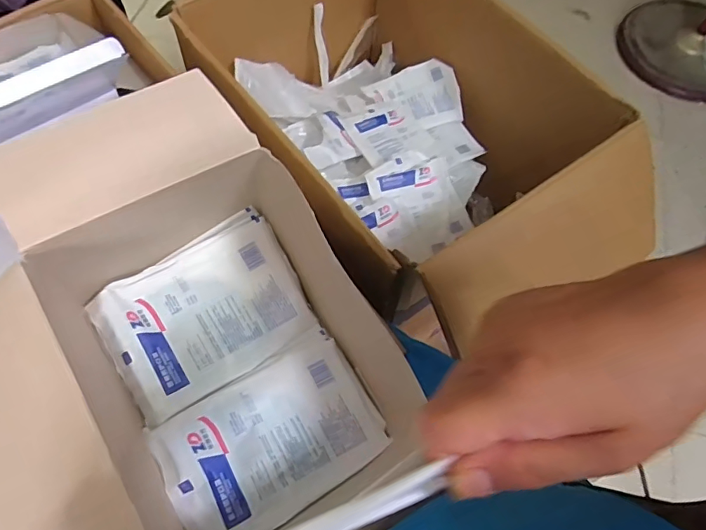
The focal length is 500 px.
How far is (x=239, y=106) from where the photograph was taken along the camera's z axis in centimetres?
68.4

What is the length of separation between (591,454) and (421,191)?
0.668 metres

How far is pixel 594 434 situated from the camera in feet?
0.563

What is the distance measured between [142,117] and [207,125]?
0.047 metres

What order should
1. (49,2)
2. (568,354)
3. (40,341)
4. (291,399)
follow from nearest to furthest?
1. (568,354)
2. (40,341)
3. (291,399)
4. (49,2)

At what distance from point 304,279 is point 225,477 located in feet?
0.654

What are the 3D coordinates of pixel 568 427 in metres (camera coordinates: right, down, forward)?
(0.074, 0.056, 0.173)

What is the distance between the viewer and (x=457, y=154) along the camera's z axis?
0.947 metres

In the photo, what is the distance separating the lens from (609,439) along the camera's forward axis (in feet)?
0.560

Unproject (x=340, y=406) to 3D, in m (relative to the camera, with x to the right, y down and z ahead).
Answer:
(-0.013, 0.135, 0.465)

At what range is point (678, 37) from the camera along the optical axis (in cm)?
171.8

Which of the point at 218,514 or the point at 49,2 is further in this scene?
the point at 49,2

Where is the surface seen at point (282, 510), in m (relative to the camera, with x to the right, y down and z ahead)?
(-0.061, 0.209, 0.410)

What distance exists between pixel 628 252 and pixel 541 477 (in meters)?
0.756

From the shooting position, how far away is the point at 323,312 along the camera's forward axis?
0.501 metres

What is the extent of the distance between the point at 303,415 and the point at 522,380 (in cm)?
32.1

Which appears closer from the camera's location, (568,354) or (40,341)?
(568,354)

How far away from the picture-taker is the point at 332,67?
42.00 inches

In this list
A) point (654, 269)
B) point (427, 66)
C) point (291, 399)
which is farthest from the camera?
point (427, 66)

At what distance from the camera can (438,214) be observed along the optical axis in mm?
826

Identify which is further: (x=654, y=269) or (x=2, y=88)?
(x=2, y=88)

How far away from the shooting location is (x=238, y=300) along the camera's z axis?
0.484 metres

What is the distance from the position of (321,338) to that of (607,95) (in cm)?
57.2
